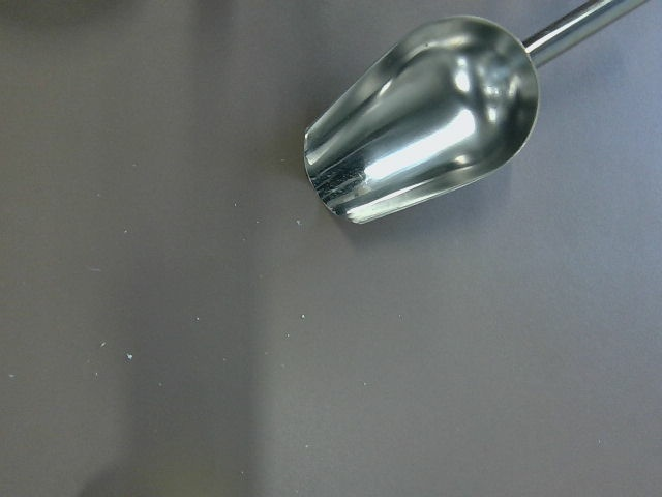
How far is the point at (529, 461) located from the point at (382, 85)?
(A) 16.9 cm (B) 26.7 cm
B
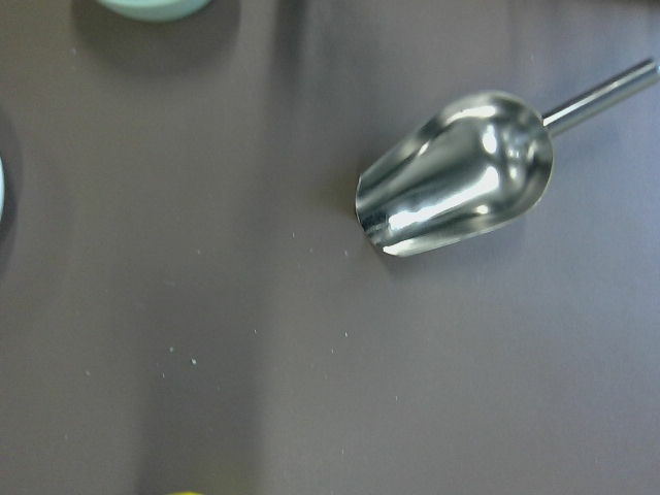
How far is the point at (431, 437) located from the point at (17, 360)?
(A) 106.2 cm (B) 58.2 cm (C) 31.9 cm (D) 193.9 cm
C
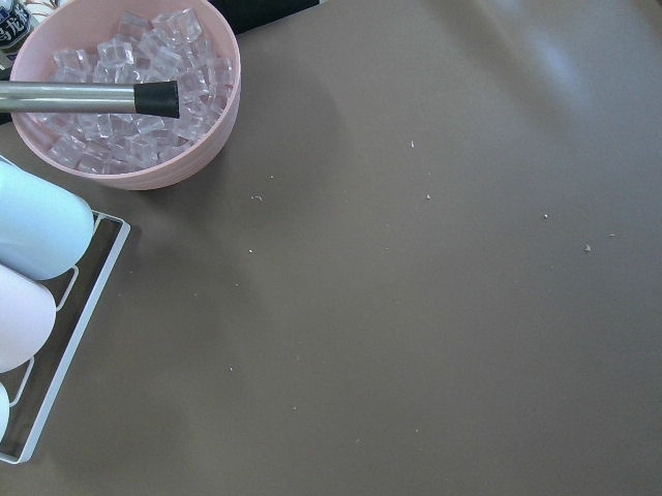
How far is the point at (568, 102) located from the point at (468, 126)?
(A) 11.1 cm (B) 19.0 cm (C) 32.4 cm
A
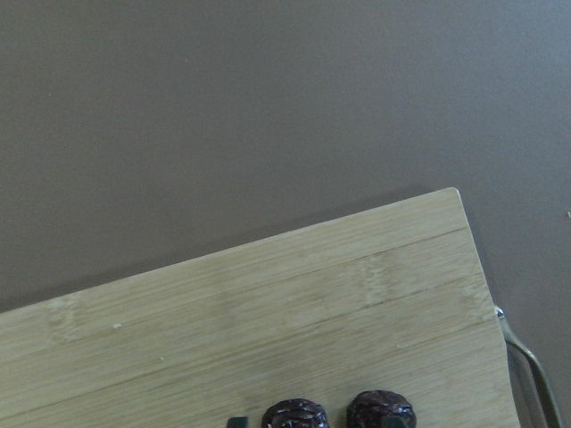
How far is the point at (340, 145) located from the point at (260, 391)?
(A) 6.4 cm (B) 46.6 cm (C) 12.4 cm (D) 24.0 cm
C
